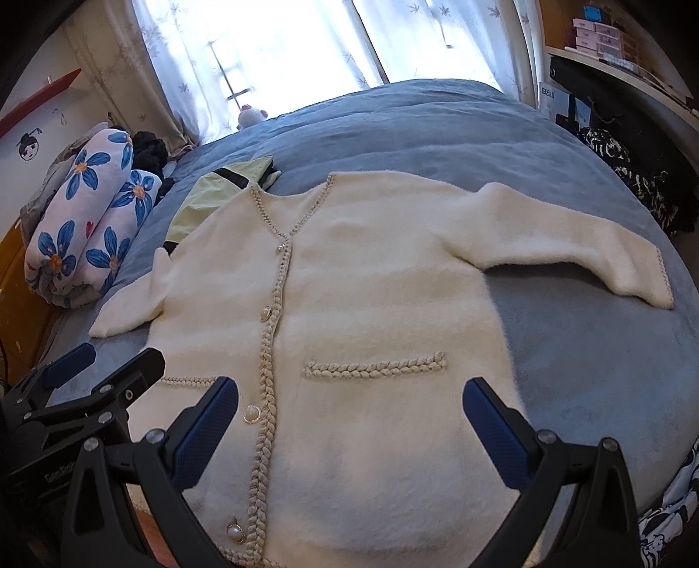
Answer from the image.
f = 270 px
farthest of pixel (x=322, y=329) and pixel (x=150, y=142) - Pixel (x=150, y=142)
closest to lens, pixel (x=281, y=184) or pixel (x=277, y=98) - Pixel (x=281, y=184)
depth at pixel (x=226, y=146) - 92.1 centimetres
pixel (x=188, y=226) camera distance - 52.9 centimetres
measured depth of pixel (x=504, y=186) - 34.5 centimetres
